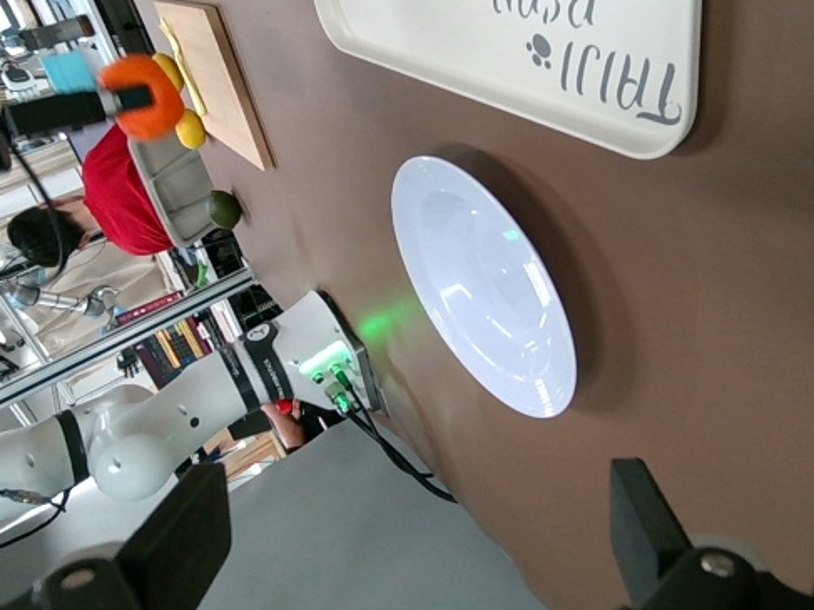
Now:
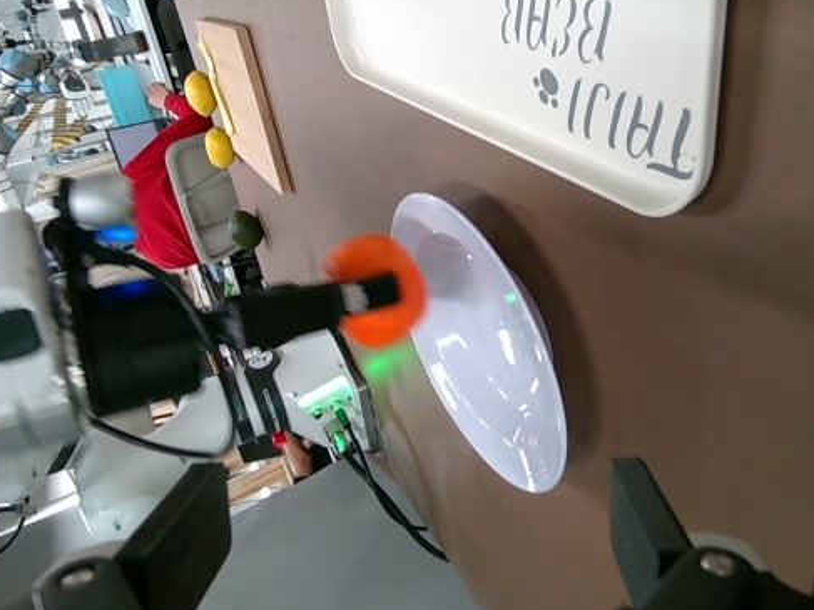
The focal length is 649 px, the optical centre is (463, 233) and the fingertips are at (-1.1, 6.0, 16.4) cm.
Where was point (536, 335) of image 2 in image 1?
[542, 276]
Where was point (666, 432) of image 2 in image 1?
[664, 347]
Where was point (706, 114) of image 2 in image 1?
[688, 67]
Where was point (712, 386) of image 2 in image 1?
[705, 302]
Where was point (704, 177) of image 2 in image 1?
[689, 122]
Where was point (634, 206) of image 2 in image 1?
[627, 151]
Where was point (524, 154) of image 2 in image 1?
[520, 113]
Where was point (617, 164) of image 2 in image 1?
[609, 116]
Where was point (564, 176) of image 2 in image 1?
[559, 129]
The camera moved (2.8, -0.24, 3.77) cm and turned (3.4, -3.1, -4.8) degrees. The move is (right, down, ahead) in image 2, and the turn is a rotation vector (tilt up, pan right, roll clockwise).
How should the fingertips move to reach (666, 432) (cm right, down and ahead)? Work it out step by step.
In image 1: (664, 347)
Lens distortion: small
Corrected for the turn = (664, 347) rotated by (-3.4, 3.1, 4.8) degrees = (694, 408)
Parallax in x = 694 - 666 = 28 px
Pixels from centre = 694 - 463 = 231 px
Depth = (focal length * move right - pixels from centre * move ahead) / parallax = (649 * 2.8 - 231 * 3.77) / 28 = (1817.2 - 870.87) / 28 = 946.33 / 28 = 33.8 cm
Right of the camera = (x - centre x) * depth / focal length = (666 - 463) * 33.8 / 649 = 10.6 cm
Down from the camera = (y - centre y) * depth / focal length = (432 - 233) * 33.8 / 649 = 10.4 cm
From the fingertips = (right, down, depth) - fingertips = (10.6, 10.4, 33.8) - (-1.1, 6.0, 16.4) = (11.7, 4.4, 17.4) cm
Between the fingers? no
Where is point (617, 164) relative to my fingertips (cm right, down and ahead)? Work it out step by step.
In image 1: (609, 116)
Lens distortion: small
Corrected for the turn = (609, 116) rotated by (-3.4, 3.1, 4.8) degrees = (653, 168)
Parallax in x = 653 - 617 = 36 px
Pixels from centre = 653 - 463 = 190 px
Depth = (focal length * move right - pixels from centre * move ahead) / parallax = (649 * 2.8 - 190 * 3.77) / 36 = (1817.2 - 716.3) / 36 = 1100.9 / 36 = 30.6 cm
Right of the camera = (x - centre x) * depth / focal length = (617 - 463) * 30.6 / 649 = 7.3 cm
Down from the camera = (y - centre y) * depth / focal length = (164 - 233) * 30.6 / 649 = -3.3 cm
From the fingertips = (right, down, depth) - fingertips = (7.3, -3.3, 30.6) - (-1.1, 6.0, 16.4) = (8.4, -9.3, 14.2) cm
Between the fingers? no
